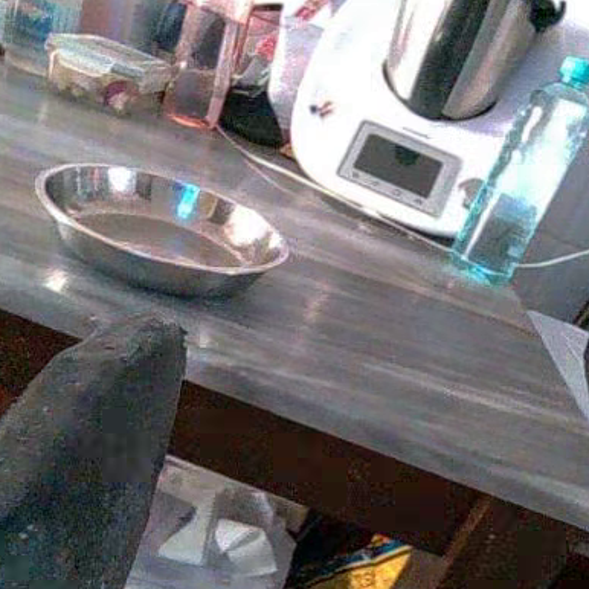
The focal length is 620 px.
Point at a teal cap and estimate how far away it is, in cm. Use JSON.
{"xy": [577, 70], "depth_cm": 57.4}
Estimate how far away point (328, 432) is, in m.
0.323
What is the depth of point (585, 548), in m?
0.340
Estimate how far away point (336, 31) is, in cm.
74.7
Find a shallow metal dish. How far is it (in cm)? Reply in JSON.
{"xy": [164, 234], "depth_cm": 41.9}
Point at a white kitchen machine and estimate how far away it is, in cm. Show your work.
Pixel: (394, 131)
Opposite edges: (329, 27), (493, 103)
Size in pixels = sqrt((493 - 329)^2 + (103 - 27)^2) = 181 px
True size ≈ 21.9 cm
Distance from the camera = focal length * true size / size in pixels = 620 * 21.9 / 181 = 75.0 cm
